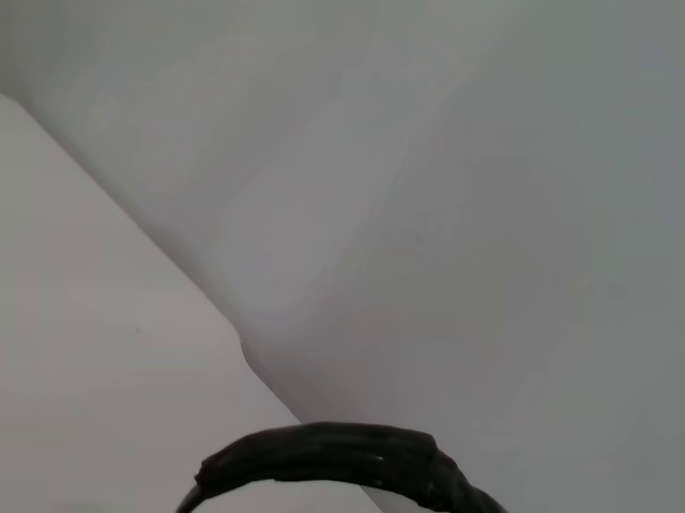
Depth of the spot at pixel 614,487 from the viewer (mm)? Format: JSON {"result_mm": 405}
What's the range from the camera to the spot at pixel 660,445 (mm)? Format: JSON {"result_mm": 392}
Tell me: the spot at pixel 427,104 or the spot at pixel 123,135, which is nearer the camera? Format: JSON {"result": "spot at pixel 427,104"}
